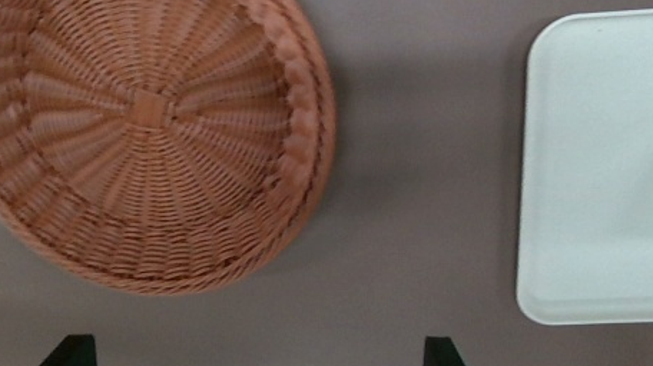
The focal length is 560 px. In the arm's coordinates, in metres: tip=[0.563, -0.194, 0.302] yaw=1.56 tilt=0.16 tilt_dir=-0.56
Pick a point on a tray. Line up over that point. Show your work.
Tray: pixel (617, 173)
Going straight down, the gripper lands at: (315, 137)
Gap right in the image ≈ 0.241 m
Gap up in the image ≈ -0.042 m
Image right, in the arm's axes = (cos(yaw), sin(yaw)) = (cos(1.56), sin(1.56)) = (0.011, 1.000)
Image up, in the arm's axes = (-sin(yaw), cos(yaw)) = (-1.000, 0.011)
Move = gap right × image right + gap up × image up = 0.241 × (0.011, 1.000) + (-0.042) × (-1.000, 0.011) = (0.045, 0.241) m
Target = tip + move = (0.563, -0.194) + (0.045, 0.241) = (0.608, 0.047) m
Length of the move = √(0.045² + 0.241²) = 0.245 m
Lined up before the move (within 0.02 m)? 0.245 ≥ 0.02, so no
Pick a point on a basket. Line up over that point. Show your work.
Basket: pixel (138, 95)
Going straight down, the gripper lands at: (315, 137)
Gap right in the image ≈ -0.145 m
Gap up in the image ≈ 0.021 m
Image right, in the arm's axes = (cos(yaw), sin(yaw)) = (cos(1.56), sin(1.56)) = (0.011, 1.000)
Image up, in the arm's axes = (-sin(yaw), cos(yaw)) = (-1.000, 0.011)
Move = gap right × image right + gap up × image up = -0.145 × (0.011, 1.000) + 0.021 × (-1.000, 0.011) = (-0.023, -0.145) m
Target = tip + move = (0.563, -0.194) + (-0.023, -0.145) = (0.540, -0.339) m
Length of the move = √((-0.023)² + (-0.145)²) = 0.147 m
Lined up before the move (within 0.02 m)? 0.147 ≥ 0.02, so no
